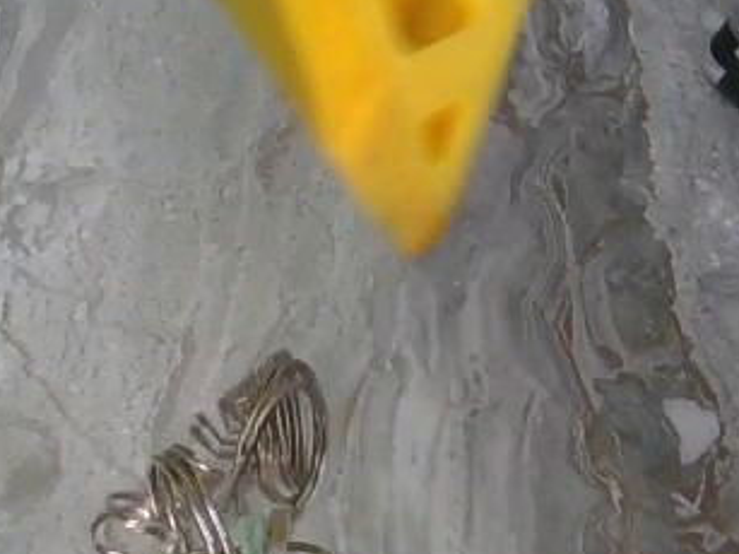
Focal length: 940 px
point 85,552 distance from viewpoint (millimetres) = 267
d(point 85,169, point 251,73) (millimetres) = 74
point 51,417 compared to point 706,232, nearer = point 51,417
lens-to-point 468,384 distance (millimetres) = 314
nearer the camera, point 85,169 or point 436,184 = point 436,184
